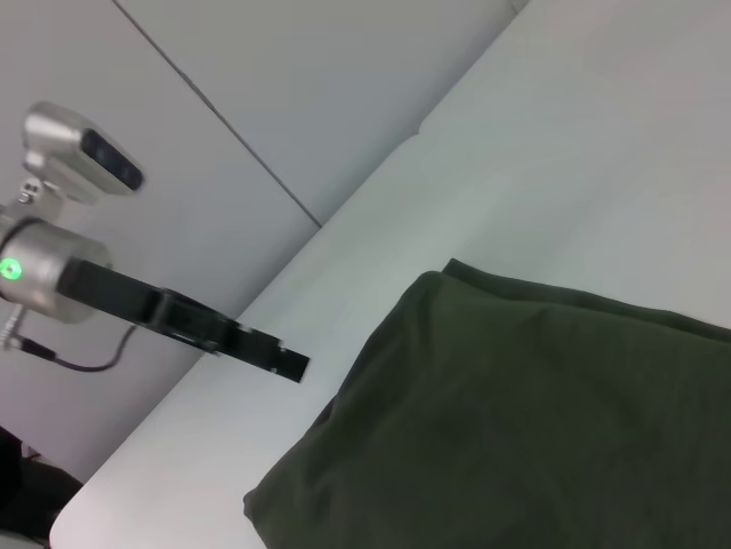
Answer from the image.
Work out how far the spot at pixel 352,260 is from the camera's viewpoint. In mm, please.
~685 mm

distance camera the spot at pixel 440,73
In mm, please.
~876 mm

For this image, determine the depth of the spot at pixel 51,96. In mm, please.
~693 mm

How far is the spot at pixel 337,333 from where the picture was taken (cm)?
~59.1 cm

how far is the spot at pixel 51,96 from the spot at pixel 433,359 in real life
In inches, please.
~19.3 in

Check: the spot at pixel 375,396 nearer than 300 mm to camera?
no

